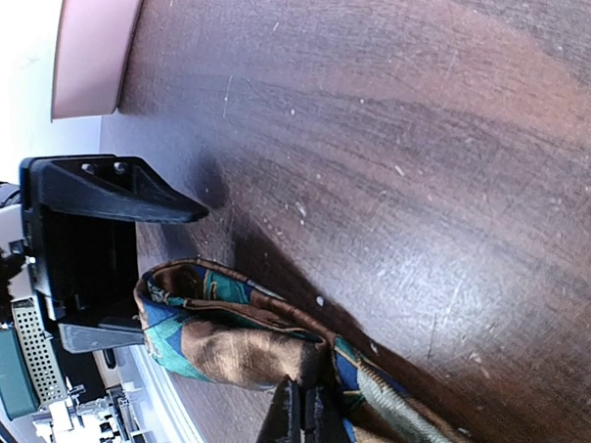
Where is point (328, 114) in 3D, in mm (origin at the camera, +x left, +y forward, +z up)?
(-9, 87, 29)

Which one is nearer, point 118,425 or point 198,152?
point 198,152

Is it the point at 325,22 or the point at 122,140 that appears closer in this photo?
the point at 325,22

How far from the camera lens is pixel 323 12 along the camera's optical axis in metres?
0.083

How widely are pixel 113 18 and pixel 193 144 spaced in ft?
0.737

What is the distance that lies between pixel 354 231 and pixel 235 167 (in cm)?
6.4

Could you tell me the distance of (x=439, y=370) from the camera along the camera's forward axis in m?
0.066

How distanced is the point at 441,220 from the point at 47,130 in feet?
2.280

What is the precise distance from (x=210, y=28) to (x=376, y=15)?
103mm

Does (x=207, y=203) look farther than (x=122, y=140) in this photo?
No

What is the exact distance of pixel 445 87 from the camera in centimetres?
6.0

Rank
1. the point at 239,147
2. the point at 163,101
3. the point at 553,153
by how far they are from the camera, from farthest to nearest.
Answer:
the point at 163,101, the point at 239,147, the point at 553,153

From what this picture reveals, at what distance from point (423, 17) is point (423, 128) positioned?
2.6cm

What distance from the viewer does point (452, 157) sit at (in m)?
0.061

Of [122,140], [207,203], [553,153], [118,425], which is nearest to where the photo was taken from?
[553,153]

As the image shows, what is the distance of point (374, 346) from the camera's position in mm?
82

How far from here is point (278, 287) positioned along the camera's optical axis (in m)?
0.113

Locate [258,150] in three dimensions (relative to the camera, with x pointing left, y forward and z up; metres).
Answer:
(0.013, 0.115, 0.025)

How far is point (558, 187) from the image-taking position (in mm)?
45

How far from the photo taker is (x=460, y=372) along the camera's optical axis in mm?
62

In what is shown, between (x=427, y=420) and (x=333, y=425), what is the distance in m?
0.022

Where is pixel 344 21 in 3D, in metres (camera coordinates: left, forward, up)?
(-0.013, 0.078, 0.054)

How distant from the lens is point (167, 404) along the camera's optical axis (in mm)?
288
